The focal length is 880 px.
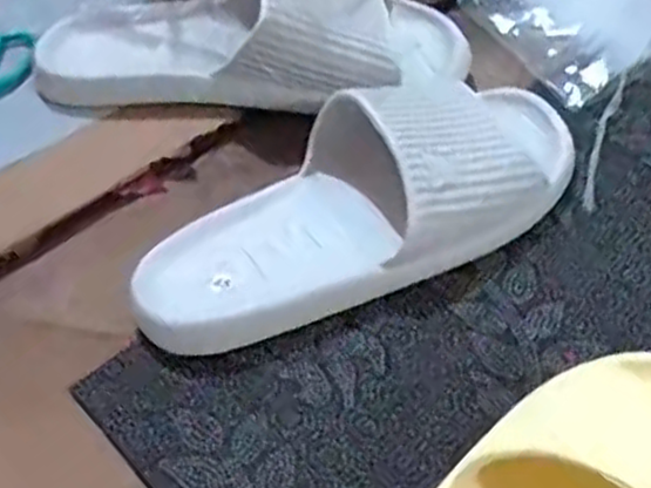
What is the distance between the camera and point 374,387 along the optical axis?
438 millimetres

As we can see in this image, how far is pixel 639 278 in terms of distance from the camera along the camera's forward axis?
47.6 cm

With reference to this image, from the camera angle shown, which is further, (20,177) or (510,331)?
(20,177)

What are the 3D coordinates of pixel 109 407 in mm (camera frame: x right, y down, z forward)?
(-107, 81, 438)

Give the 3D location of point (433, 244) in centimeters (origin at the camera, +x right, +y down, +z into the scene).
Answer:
(5.7, 0.0, 46.7)

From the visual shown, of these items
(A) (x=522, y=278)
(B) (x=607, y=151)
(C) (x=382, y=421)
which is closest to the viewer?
(C) (x=382, y=421)

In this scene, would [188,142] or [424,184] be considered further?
[188,142]

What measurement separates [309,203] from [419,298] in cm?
8.5

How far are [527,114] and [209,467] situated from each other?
0.296 m

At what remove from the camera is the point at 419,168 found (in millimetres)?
465

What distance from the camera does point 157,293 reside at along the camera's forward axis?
0.465 m

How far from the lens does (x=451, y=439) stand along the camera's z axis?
1.373 feet

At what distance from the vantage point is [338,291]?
1.523 feet

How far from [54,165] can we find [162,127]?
72 mm

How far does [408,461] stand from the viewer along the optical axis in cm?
41.2

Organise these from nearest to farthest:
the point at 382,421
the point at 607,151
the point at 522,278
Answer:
the point at 382,421, the point at 522,278, the point at 607,151

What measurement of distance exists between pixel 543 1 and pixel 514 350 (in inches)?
10.96

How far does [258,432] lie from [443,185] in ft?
0.517

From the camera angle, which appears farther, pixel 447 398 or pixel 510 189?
pixel 510 189

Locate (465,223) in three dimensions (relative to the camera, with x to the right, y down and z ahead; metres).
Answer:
(0.074, -0.011, 0.471)

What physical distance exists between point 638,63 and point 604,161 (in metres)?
0.104

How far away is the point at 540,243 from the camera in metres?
0.496

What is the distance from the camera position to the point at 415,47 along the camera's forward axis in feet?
2.005
